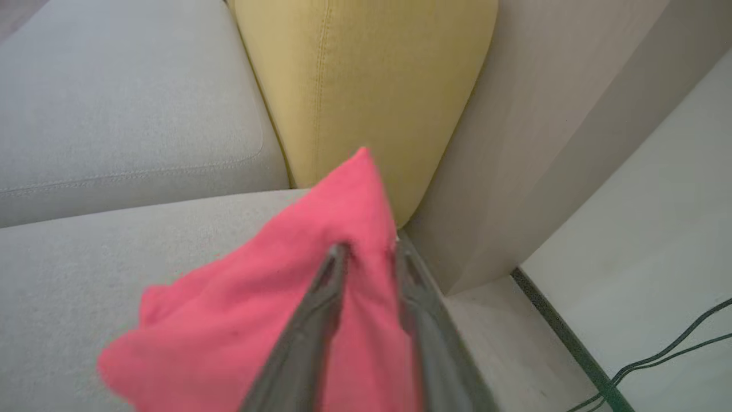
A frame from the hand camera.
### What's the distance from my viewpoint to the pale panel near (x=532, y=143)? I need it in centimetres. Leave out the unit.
42.3

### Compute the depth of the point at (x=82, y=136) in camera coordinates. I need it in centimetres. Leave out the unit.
41.9

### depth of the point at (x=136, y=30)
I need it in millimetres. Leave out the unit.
708

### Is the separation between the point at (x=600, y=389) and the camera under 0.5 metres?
No.

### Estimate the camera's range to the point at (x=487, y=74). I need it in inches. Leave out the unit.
18.0

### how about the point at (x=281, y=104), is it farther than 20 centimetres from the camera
Yes.

